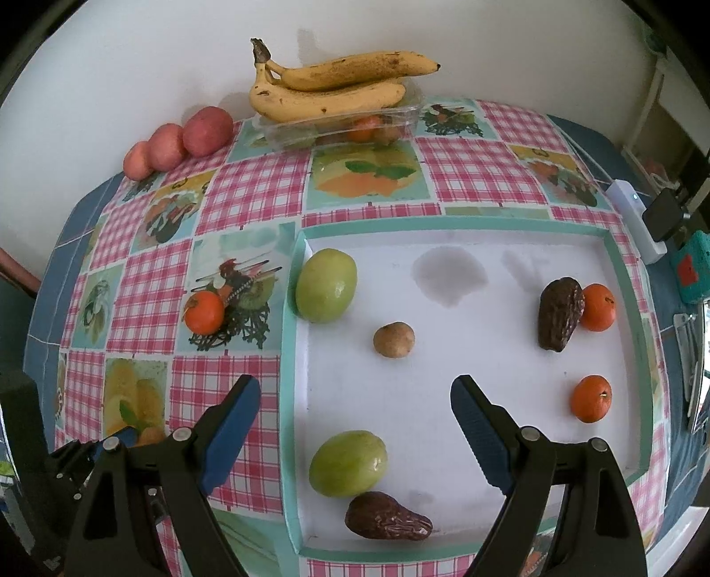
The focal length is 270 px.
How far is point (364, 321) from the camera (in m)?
0.194
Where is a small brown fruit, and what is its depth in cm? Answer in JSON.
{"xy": [394, 340], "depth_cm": 16.7}
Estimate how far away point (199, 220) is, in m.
0.256
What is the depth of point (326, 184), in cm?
24.6
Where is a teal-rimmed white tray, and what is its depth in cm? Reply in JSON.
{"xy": [293, 377], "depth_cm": 16.9}
